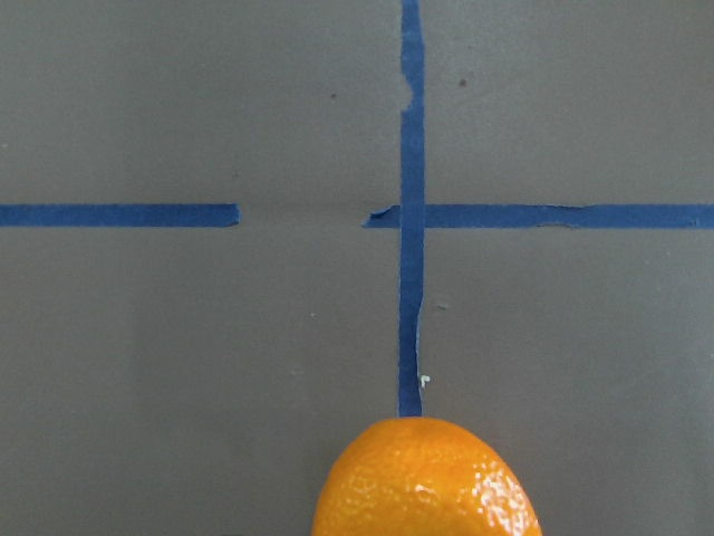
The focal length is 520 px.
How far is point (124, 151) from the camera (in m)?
0.22
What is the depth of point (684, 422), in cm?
20.0
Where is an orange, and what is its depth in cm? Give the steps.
Pixel: (417, 475)
Opposite edges: (329, 476), (514, 476)
Apparent size = 514 - 329 = 185 px
True size ≈ 6.0 cm
Distance from the camera = focal length · true size / apparent size = 520 · 6.0 / 185 = 16.9 cm
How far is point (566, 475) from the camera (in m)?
0.20
